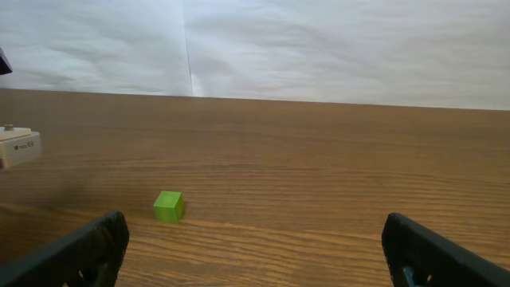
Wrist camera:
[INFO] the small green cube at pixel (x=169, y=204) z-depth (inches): 12.1
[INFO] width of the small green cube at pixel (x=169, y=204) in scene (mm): 34
